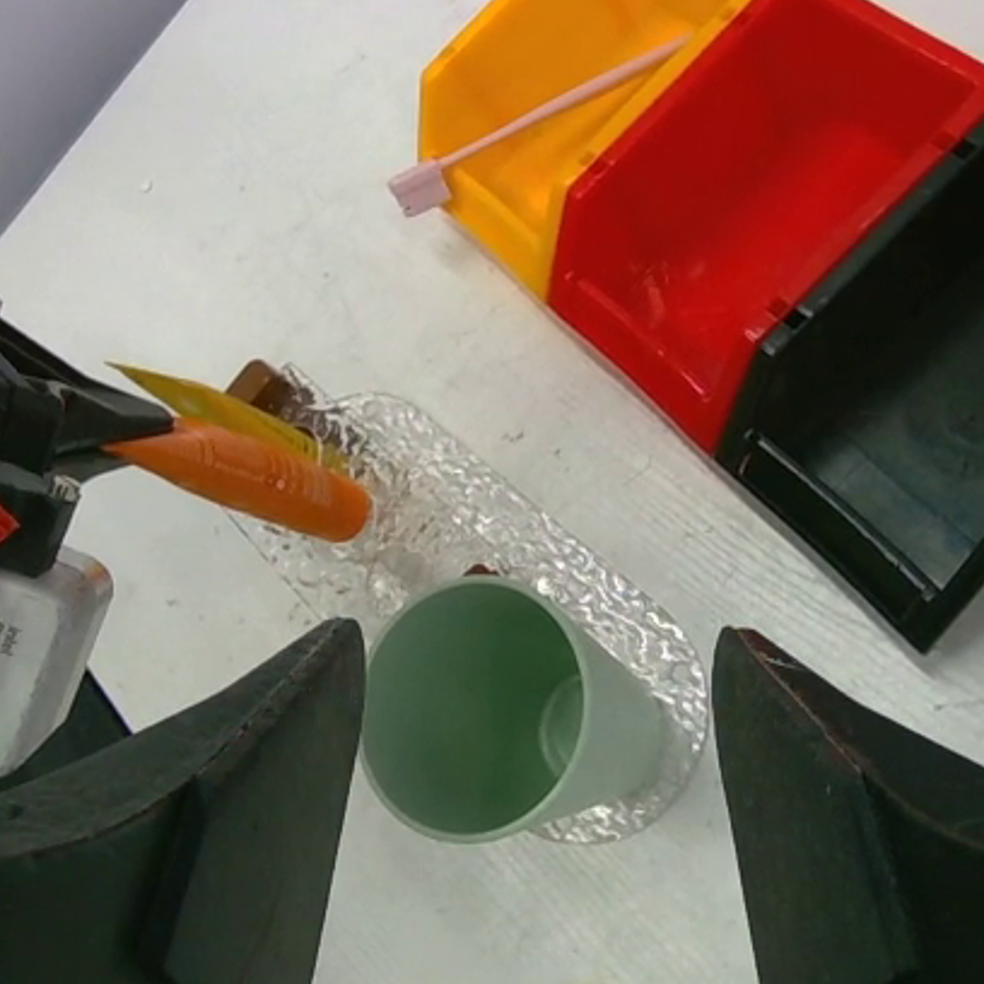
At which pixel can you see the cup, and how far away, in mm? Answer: (473, 727), 384mm
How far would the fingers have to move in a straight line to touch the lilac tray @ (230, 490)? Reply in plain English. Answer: I can't answer that: there isn't a lilac tray in the photo.
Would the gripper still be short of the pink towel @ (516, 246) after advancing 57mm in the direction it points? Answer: The camera can't see the pink towel from here.
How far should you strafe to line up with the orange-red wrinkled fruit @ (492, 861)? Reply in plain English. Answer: I don't see an orange-red wrinkled fruit.
